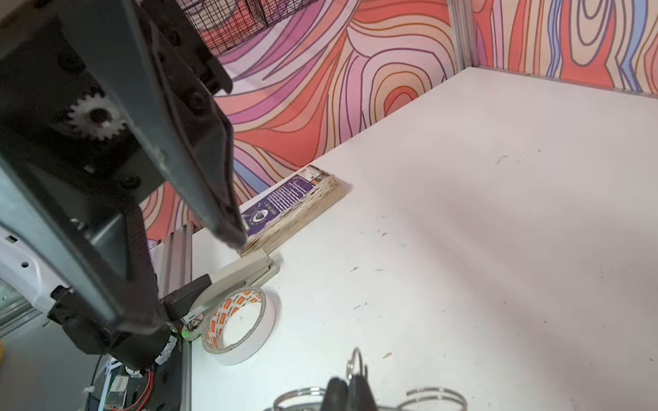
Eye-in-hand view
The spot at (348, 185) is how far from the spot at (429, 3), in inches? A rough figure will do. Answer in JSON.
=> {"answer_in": 17}
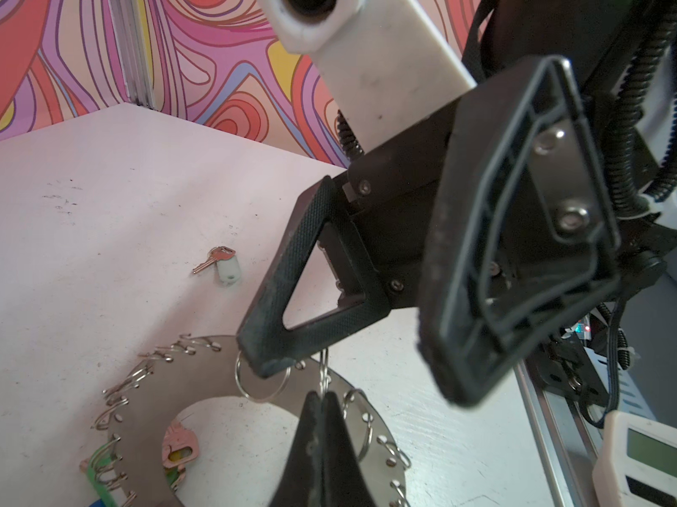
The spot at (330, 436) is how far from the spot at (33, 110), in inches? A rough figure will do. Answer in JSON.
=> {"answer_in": 26}
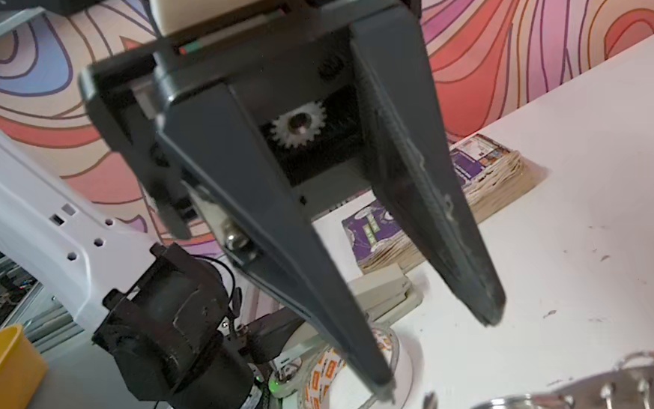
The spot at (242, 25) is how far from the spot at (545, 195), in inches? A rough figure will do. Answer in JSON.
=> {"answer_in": 16}
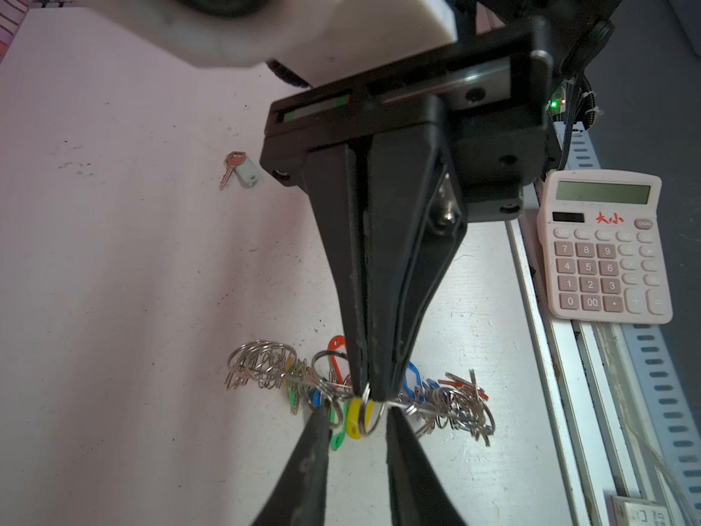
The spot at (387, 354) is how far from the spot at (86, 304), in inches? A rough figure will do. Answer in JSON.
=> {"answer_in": 15}
